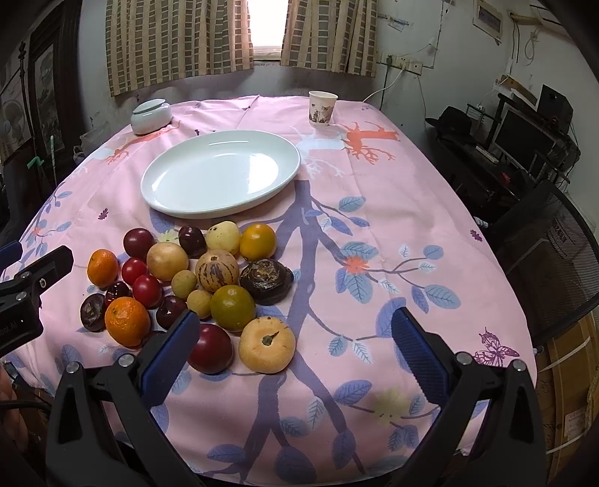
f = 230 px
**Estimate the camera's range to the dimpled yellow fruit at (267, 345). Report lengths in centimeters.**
~16cm

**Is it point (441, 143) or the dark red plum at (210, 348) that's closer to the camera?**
the dark red plum at (210, 348)

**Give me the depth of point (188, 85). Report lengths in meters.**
~0.98m

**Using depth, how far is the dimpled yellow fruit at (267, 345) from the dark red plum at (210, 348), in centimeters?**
~4cm

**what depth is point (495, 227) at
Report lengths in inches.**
~23in

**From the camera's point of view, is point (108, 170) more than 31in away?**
nope

